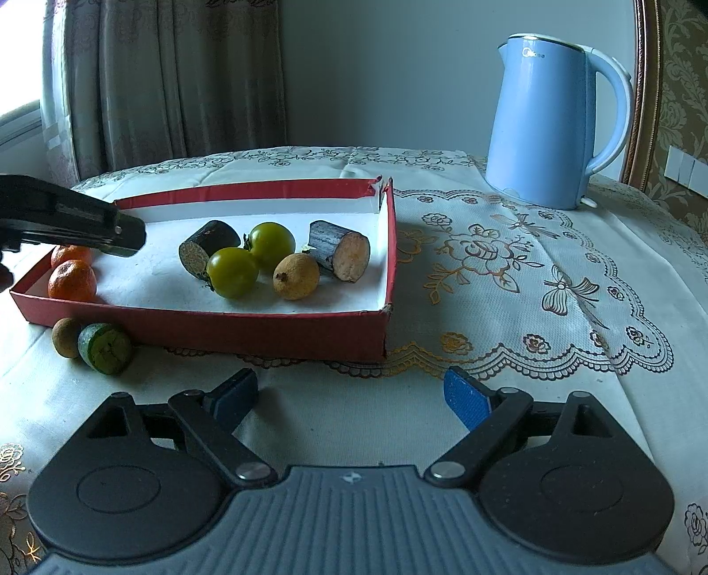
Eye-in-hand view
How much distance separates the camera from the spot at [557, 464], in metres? Roughly 0.051 metres.
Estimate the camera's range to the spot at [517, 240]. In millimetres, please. Roughly 277 millimetres.
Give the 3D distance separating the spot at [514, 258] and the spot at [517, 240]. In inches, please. Roughly 1.4 inches.
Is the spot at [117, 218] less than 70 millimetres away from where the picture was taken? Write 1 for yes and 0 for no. 0
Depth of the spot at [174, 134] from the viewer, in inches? Roughly 31.4 inches.
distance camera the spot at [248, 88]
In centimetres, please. Roughly 100.0 centimetres.
